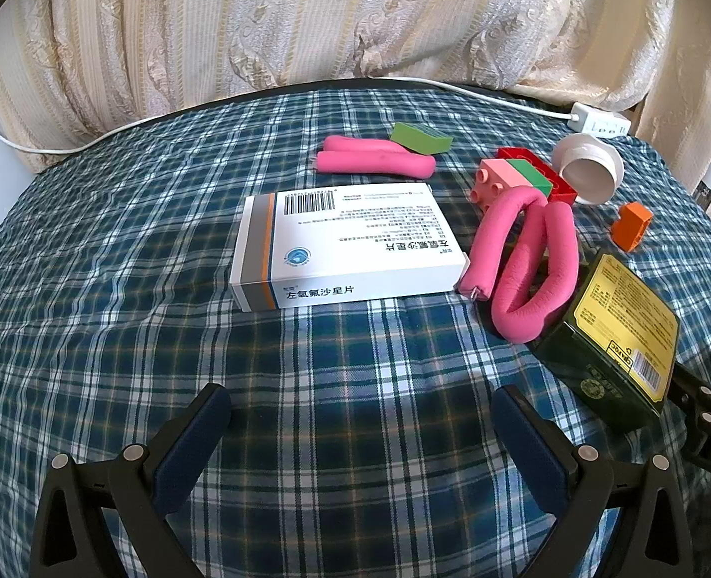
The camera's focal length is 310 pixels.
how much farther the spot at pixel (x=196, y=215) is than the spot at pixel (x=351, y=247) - 5.3 cm
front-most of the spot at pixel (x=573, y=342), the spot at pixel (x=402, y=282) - The spot at pixel (x=573, y=342)
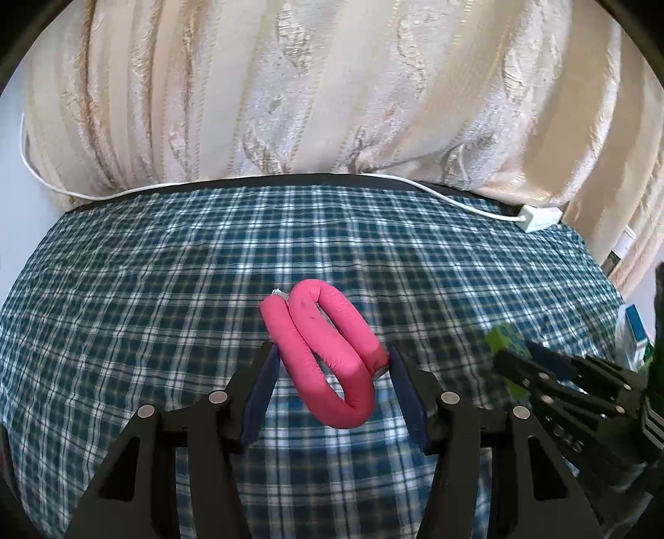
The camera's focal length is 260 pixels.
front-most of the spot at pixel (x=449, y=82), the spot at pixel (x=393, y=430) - The spot at pixel (x=393, y=430)
